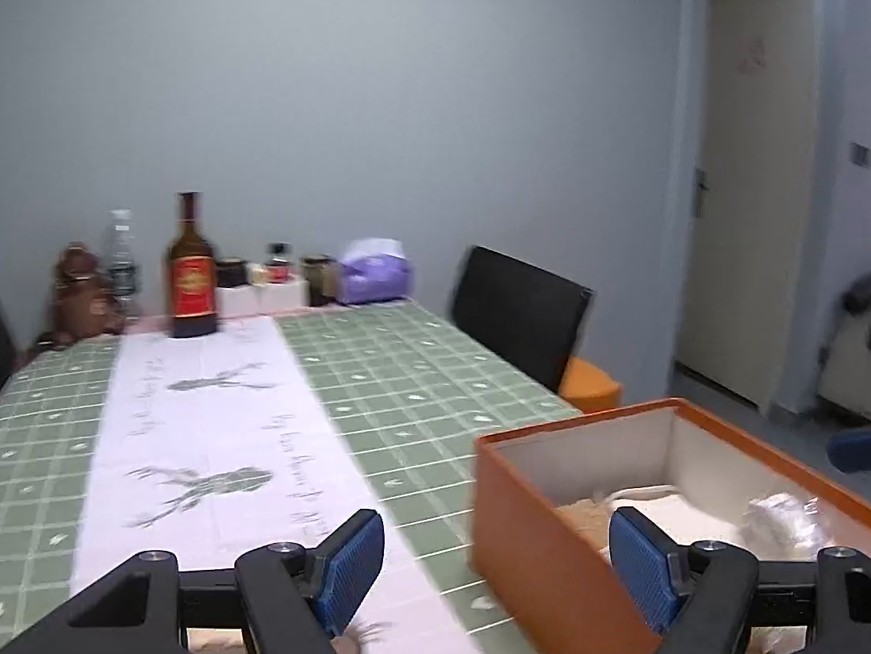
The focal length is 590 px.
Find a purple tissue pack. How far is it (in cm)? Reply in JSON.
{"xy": [375, 273], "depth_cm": 116.4}
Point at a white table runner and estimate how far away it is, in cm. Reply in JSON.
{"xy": [201, 436], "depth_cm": 62.1}
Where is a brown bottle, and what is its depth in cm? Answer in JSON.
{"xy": [192, 269], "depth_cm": 90.4}
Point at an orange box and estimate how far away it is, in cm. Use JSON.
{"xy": [540, 555], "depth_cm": 36.2}
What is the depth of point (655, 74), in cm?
142.3
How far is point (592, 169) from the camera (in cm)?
143.5
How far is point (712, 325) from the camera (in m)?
2.836
